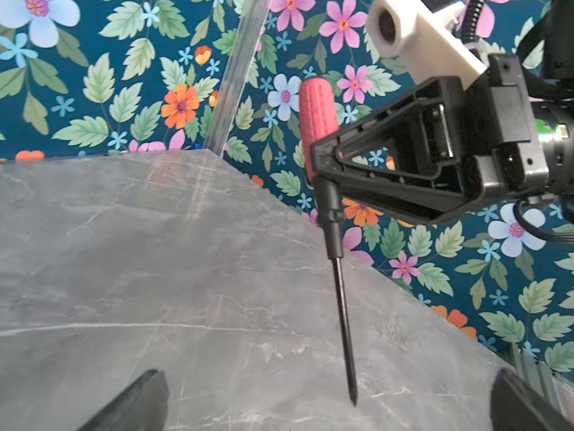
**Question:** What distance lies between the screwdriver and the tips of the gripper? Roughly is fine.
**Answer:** 128 mm

